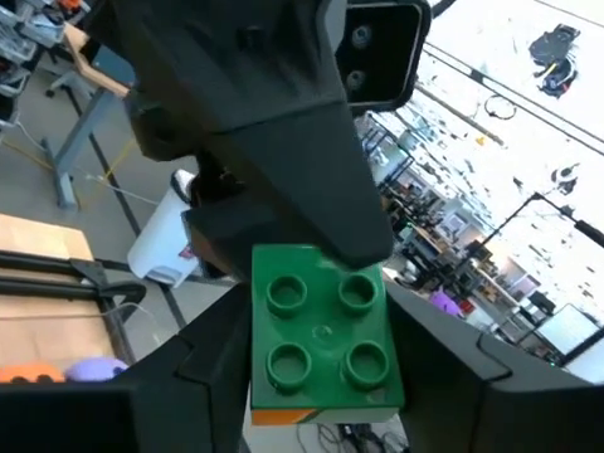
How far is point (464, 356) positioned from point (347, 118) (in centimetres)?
5.8

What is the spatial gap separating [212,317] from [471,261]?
11.878 ft

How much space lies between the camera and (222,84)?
9.6 cm

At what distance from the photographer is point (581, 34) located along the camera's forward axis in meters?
3.573

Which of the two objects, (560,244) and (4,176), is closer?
(4,176)

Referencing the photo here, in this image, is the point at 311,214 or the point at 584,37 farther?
the point at 584,37

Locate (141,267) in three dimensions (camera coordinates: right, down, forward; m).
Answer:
(-0.911, 0.232, 2.240)

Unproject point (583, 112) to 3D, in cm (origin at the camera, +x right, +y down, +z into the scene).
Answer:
(229.5, -93.2, 347.8)

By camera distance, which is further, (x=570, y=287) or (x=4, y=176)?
(x=570, y=287)

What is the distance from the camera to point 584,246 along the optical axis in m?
3.206

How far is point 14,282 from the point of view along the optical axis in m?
0.561

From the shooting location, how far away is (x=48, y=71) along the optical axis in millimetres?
3517

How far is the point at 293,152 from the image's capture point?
0.307 ft

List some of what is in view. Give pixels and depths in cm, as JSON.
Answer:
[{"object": "green brick", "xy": [321, 330], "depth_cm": 9.2}]

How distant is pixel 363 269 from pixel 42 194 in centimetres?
261.2

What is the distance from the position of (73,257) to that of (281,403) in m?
0.732

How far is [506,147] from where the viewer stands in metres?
3.658

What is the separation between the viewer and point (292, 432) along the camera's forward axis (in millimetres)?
2168
